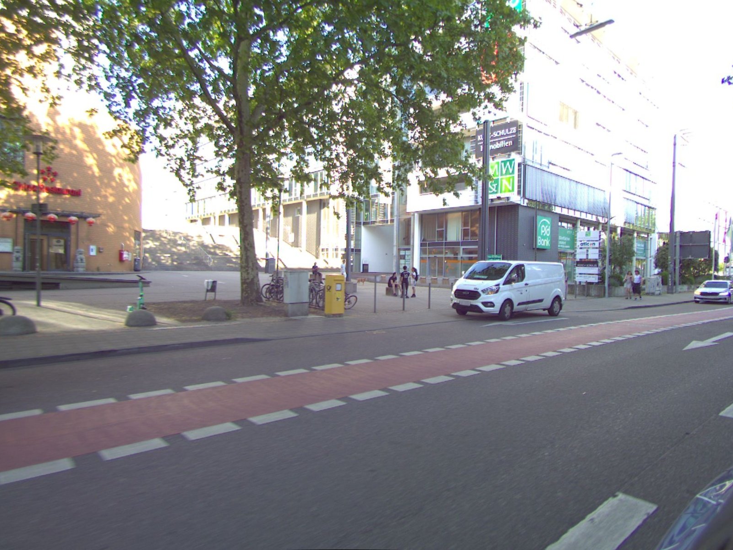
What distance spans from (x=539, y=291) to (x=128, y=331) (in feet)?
43.2

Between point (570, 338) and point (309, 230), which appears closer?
point (570, 338)

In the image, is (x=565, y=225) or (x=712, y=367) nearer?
(x=712, y=367)

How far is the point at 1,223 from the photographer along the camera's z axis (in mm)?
26593

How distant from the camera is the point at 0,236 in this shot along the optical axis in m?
26.6

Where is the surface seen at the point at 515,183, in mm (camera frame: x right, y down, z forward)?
(11230, -6626, 34803)

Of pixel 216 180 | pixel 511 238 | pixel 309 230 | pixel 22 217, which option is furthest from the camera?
pixel 309 230

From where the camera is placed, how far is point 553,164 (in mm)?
39832

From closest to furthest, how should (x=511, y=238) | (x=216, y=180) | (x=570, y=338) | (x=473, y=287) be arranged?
(x=570, y=338) → (x=473, y=287) → (x=216, y=180) → (x=511, y=238)

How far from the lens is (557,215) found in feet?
134

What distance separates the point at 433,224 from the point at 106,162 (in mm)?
27740

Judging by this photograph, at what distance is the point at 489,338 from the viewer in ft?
35.0

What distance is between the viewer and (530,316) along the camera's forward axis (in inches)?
634

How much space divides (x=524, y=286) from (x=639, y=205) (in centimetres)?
4829

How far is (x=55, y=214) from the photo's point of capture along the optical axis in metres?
28.0

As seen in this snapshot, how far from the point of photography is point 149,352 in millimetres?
8257

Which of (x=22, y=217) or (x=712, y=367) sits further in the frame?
(x=22, y=217)

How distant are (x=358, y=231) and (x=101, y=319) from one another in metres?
46.3

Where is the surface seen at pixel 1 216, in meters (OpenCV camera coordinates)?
(-22.22, -3.41, 26.63)

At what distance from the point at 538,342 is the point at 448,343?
199 centimetres

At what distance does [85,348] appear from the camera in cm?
795

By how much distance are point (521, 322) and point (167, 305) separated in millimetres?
11501

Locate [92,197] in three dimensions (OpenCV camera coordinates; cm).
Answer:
(-1871, -508, 3020)
